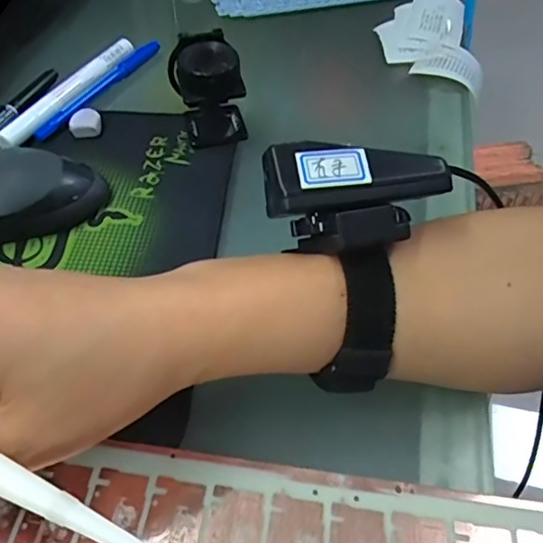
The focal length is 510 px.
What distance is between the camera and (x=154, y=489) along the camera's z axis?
0.208m

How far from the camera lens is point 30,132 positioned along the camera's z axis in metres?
0.344

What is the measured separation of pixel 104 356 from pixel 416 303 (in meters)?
0.116

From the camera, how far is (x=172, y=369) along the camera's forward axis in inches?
6.81

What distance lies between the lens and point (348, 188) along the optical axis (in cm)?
19.2

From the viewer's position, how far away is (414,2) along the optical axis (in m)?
0.439

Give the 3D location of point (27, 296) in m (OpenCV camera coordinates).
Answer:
(-0.072, 0.007, 0.151)

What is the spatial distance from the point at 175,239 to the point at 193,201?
3.2cm

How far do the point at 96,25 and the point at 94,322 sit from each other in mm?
544

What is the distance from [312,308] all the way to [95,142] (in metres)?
0.238

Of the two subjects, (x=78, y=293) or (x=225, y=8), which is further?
(x=225, y=8)

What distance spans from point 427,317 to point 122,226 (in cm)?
18.8

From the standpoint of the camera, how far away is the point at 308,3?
1.573 ft

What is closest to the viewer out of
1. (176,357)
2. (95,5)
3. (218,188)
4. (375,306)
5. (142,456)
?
(176,357)

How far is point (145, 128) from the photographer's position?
1.200 ft

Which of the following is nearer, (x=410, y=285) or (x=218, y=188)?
(x=410, y=285)

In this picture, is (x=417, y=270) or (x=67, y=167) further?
(x=67, y=167)

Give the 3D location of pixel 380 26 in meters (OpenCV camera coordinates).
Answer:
(0.094, -0.213, 0.443)

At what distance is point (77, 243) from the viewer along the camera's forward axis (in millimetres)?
295

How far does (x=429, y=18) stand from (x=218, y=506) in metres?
0.409

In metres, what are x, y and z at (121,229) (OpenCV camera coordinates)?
(-0.089, -0.025, 0.302)

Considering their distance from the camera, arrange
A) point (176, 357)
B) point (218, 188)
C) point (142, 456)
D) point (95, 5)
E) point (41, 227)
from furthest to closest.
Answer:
point (95, 5) → point (218, 188) → point (41, 227) → point (142, 456) → point (176, 357)

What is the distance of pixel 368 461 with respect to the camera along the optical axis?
0.756ft
